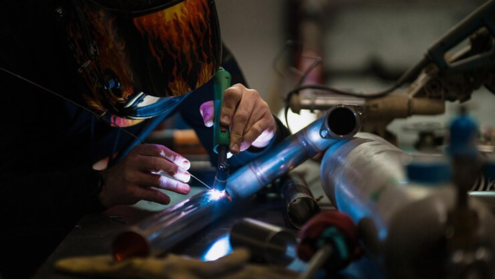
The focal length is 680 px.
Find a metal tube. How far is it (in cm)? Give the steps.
Pixel: (217, 206)
Edge pixels: (116, 257), (358, 114)
Size in pixels = sqrt((358 - 116)^2 + (257 - 114)^2) = 281 px
Real size: about 43.0 cm
Distance = focal length * real size / size in pixels = 680 * 43.0 / 281 = 104.1 cm
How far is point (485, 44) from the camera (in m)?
1.44
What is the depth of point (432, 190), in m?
0.76
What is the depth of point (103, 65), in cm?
109.1
